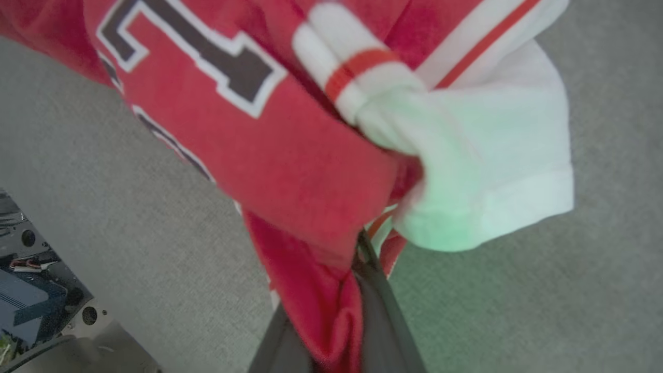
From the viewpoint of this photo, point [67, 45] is 12cm away.
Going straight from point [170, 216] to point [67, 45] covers 9cm.
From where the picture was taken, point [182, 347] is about 14cm away.
